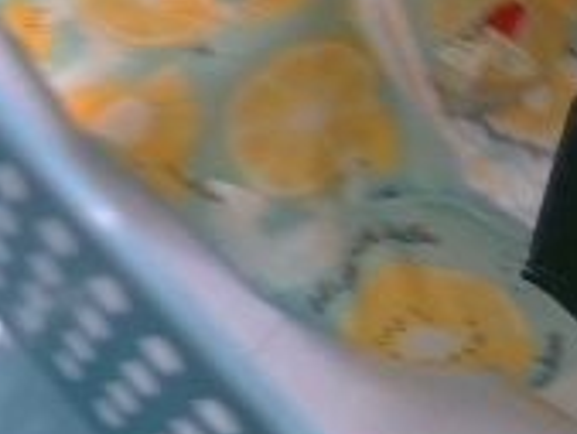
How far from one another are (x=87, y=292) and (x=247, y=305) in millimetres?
86

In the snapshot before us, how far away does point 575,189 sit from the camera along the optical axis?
0.285 ft

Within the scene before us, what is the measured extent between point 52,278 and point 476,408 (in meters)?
0.142

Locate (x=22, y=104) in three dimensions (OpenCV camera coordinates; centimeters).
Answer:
(-8.5, -3.6, 22.5)

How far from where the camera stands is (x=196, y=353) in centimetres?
12.8

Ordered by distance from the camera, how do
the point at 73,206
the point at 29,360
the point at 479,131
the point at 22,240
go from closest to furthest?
the point at 73,206 → the point at 22,240 → the point at 29,360 → the point at 479,131

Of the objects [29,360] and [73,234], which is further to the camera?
[29,360]

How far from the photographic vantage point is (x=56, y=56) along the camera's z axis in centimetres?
22.9

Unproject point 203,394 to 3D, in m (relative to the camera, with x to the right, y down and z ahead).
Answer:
(-0.016, 0.032, 0.134)

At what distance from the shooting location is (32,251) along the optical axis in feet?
0.493

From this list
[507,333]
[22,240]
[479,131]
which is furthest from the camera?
[479,131]

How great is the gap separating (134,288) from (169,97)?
107 millimetres

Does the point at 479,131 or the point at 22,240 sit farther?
the point at 479,131

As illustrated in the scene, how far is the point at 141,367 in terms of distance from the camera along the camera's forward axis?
14.5cm

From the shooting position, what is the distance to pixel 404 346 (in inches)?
8.40

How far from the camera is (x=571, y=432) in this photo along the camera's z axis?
0.248 m

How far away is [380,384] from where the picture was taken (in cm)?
23.0

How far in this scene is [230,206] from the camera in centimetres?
22.5

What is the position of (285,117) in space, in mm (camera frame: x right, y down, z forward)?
(-2, -30, 229)

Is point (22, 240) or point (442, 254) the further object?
point (442, 254)

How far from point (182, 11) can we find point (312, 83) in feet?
0.193

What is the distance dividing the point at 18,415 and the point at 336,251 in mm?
101

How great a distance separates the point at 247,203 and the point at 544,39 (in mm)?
132
